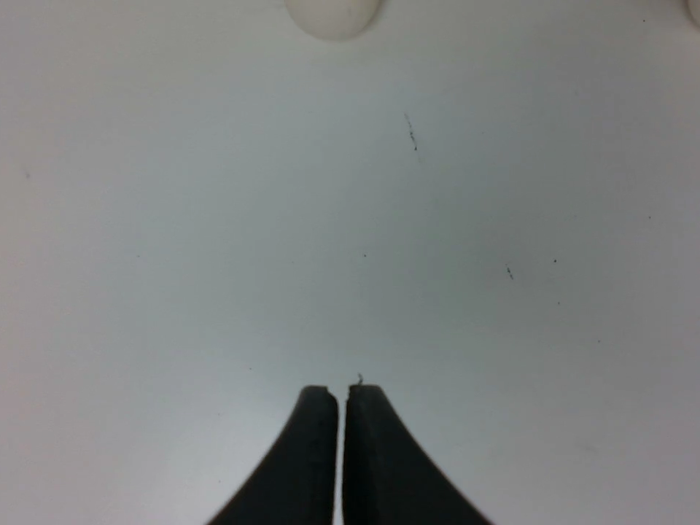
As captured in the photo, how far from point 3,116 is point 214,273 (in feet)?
0.39

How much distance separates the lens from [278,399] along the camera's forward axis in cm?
27.3

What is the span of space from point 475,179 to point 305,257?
7.9 cm

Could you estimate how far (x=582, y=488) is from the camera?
0.27 metres

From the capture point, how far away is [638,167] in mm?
281

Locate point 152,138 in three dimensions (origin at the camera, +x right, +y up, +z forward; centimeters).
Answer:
(-8.6, 5.4, 28.6)

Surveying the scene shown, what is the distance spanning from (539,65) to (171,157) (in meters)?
0.16

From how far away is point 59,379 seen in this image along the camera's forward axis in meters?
0.28

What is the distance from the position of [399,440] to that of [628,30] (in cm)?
25.5

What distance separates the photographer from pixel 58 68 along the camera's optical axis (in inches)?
11.41

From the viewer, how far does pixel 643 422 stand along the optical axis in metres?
0.27

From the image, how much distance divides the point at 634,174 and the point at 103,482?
0.26 metres

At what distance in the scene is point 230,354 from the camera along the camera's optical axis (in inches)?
10.84

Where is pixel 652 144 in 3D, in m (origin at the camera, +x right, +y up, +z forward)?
(0.126, 0.049, 0.282)

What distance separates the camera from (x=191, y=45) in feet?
0.95

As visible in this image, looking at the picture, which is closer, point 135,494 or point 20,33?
point 135,494

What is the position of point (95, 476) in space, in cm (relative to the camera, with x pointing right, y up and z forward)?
(-10.6, -8.9, 27.1)

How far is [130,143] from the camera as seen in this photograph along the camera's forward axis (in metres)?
0.29

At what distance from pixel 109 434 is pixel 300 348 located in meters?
0.09
